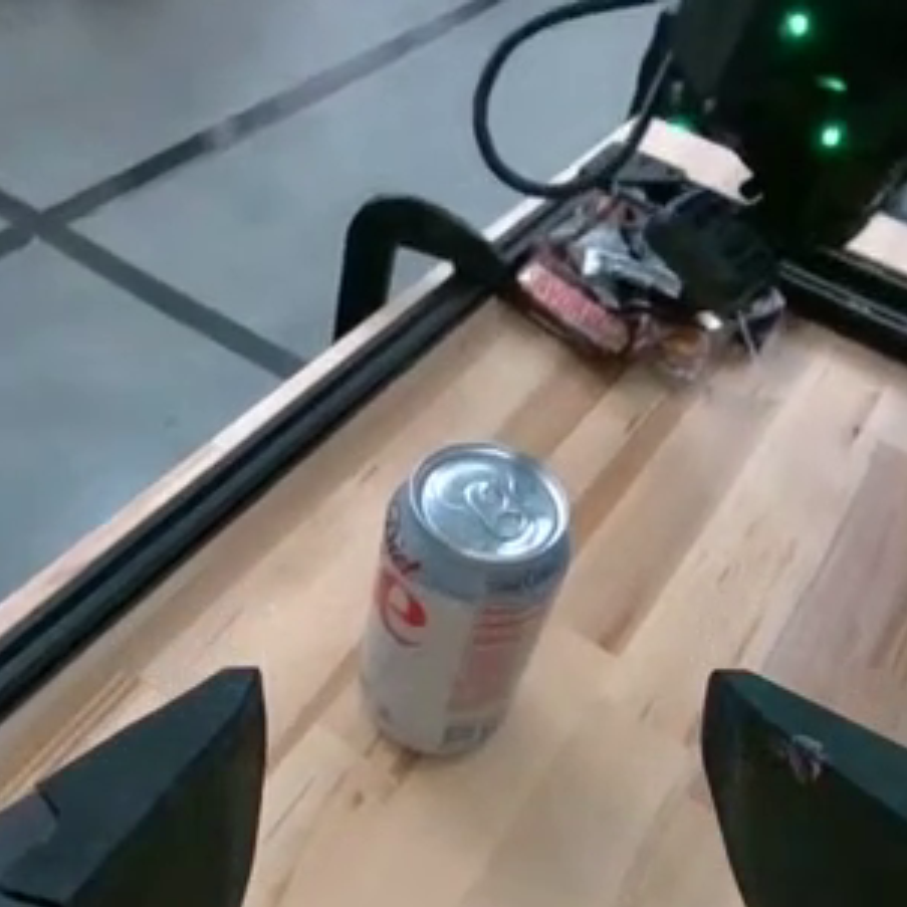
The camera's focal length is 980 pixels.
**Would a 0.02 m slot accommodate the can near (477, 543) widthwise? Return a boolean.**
false

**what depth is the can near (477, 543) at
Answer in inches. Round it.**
about 12 in

